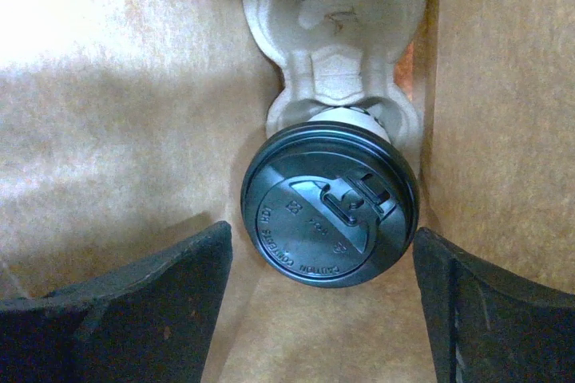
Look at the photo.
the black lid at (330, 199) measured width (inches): 3.2
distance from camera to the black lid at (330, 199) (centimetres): 15.4
